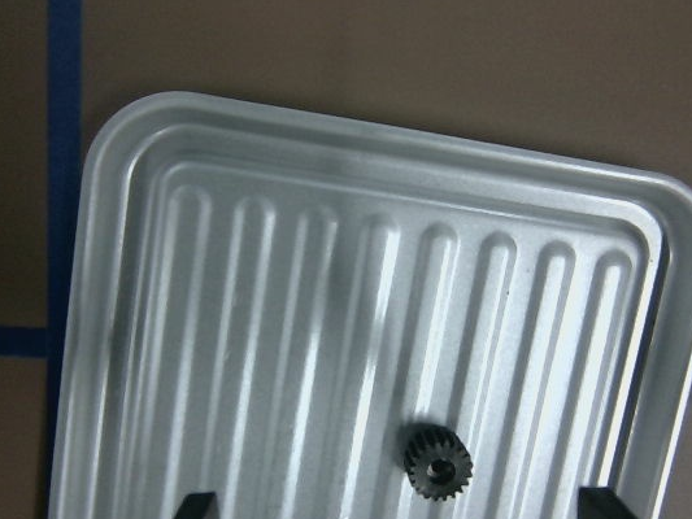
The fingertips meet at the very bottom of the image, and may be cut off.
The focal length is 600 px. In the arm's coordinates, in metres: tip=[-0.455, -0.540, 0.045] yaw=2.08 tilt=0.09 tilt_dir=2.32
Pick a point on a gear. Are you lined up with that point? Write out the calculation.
Gear: at (438, 459)
Spot straight below the gripper: (372, 445)
Error right in the picture ~ 0.020 m
Error up in the picture ~ -0.002 m
Picture right, in the arm's axes = (cos(yaw), sin(yaw)) = (cos(2.08), sin(2.08)) = (-0.487, 0.873)
Picture up, in the arm's axes = (-sin(yaw), cos(yaw)) = (-0.873, -0.487)
Move = error right * picture right + error up * picture up = 0.020 * (-0.487, 0.873) + (-0.002) * (-0.873, -0.487) = (-0.008, 0.018) m
Target = tip + move = (-0.455, -0.540) + (-0.008, 0.018) = (-0.463, -0.522) m
Distance to move = sqrt((-0.008)**2 + 0.018**2) = 0.01970 m
Lined up (within 0.02 m)? 0.01970 < 0.02, so yes
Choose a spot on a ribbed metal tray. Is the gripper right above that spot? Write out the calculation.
Ribbed metal tray: at (304, 284)
Spot straight below the gripper: (372, 445)
Error right in the picture ~ -0.021 m
Error up in the picture ~ 0.056 m
Picture right, in the arm's axes = (cos(yaw), sin(yaw)) = (cos(2.08), sin(2.08)) = (-0.487, 0.873)
Picture up, in the arm's axes = (-sin(yaw), cos(yaw)) = (-0.873, -0.487)
Move = error right * picture right + error up * picture up = -0.021 * (-0.487, 0.873) + 0.056 * (-0.873, -0.487) = (-0.039, -0.046) m
Target = tip + move = (-0.455, -0.540) + (-0.039, -0.046) = (-0.494, -0.586) m
Distance to move = sqrt((-0.039)**2 + (-0.046)**2) = 0.060 m
Lined up (within 0.02 m)? 0.060 >= 0.02, so no
